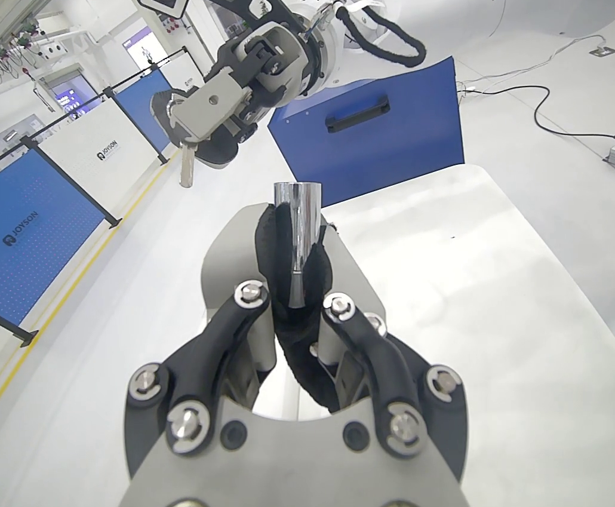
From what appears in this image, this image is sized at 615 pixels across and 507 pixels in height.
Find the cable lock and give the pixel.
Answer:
(293,332)

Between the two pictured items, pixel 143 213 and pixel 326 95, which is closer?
pixel 326 95

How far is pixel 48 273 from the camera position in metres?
2.496

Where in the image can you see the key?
(186,169)

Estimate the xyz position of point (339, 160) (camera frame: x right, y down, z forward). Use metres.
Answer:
(0.079, -0.230, 0.694)

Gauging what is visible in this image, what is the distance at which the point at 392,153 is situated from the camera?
66.5 centimetres

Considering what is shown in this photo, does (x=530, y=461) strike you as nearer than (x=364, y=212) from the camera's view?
Yes

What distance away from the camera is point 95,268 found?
2.641 meters

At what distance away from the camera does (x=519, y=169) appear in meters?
1.330

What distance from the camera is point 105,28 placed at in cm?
443.2

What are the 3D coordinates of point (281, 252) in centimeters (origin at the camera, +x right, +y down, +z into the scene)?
(-1.1, 0.0, 11.9)

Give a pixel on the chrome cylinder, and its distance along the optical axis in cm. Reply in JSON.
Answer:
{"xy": [298, 212], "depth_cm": 11.8}

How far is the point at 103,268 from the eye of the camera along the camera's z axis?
8.341ft

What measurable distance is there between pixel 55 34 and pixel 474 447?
7.249 metres

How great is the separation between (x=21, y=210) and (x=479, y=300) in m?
3.461

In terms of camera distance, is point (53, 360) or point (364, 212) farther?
point (53, 360)

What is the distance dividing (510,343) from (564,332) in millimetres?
61

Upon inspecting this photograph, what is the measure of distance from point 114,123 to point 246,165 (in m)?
2.238

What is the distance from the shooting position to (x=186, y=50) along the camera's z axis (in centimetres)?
509.3

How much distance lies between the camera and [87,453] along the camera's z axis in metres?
1.238
